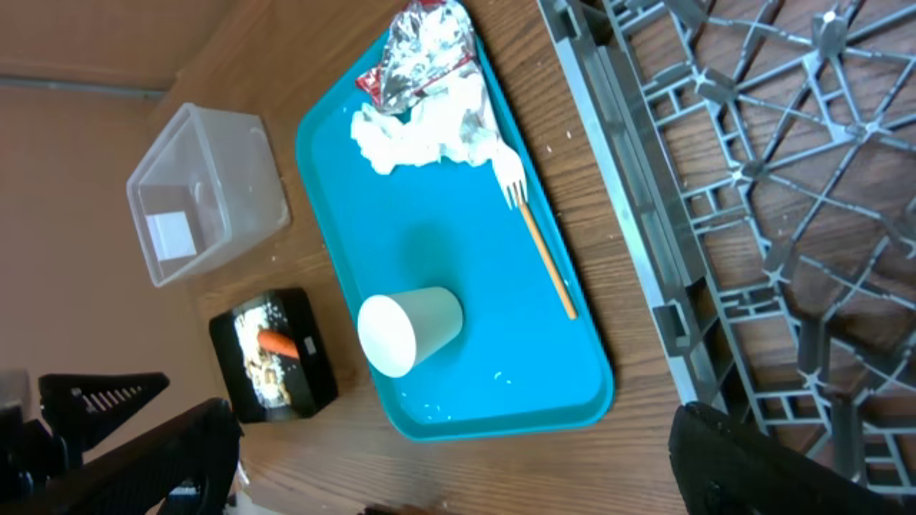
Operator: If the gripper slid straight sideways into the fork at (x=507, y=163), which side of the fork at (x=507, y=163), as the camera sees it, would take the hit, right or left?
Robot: left
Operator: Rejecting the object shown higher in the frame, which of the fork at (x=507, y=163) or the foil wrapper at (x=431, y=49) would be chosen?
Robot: the fork
